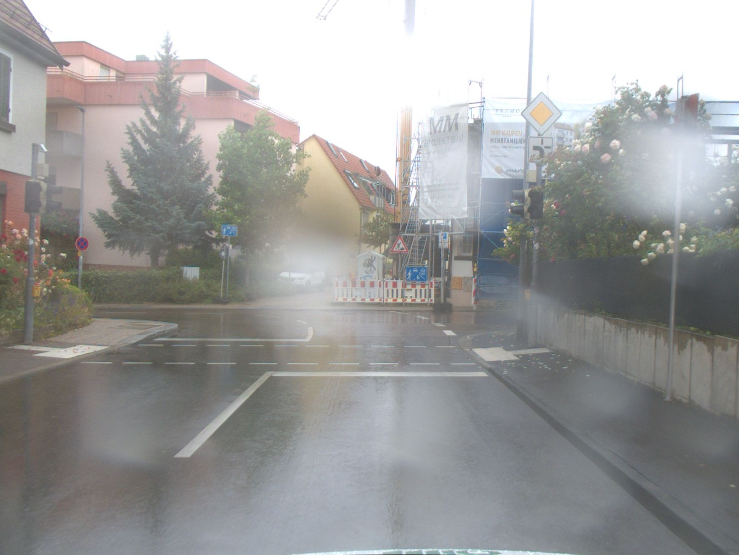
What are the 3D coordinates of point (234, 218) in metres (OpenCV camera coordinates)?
(-6.26, -2.63, 35.09)

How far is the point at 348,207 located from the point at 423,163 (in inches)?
1000

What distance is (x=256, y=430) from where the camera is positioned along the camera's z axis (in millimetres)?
7431

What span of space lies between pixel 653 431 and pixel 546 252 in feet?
28.6

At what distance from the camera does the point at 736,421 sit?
6870mm

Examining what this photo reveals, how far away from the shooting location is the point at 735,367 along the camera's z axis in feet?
22.8

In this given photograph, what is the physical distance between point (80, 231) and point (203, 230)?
917 cm

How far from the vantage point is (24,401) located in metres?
14.6

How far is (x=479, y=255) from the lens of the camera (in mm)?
29187

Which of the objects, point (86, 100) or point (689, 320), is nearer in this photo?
point (689, 320)

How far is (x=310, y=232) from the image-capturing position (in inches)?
2298

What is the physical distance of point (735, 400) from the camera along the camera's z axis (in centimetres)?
693

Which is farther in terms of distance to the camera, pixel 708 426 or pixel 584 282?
pixel 584 282

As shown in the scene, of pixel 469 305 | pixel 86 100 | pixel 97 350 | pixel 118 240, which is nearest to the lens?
pixel 97 350

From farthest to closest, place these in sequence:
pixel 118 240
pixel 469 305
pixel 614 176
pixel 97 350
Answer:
pixel 118 240, pixel 469 305, pixel 97 350, pixel 614 176

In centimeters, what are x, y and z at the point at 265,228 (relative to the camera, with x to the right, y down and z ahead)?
(-486, -217, 3504)

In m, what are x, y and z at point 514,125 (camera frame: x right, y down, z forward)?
(5.77, -5.78, 29.51)

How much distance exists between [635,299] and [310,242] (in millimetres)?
49200

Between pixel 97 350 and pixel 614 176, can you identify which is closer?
pixel 614 176

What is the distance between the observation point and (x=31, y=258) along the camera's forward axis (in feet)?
47.3

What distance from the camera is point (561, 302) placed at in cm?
1376

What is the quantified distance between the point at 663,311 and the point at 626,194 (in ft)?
8.04

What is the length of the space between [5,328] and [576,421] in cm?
1140
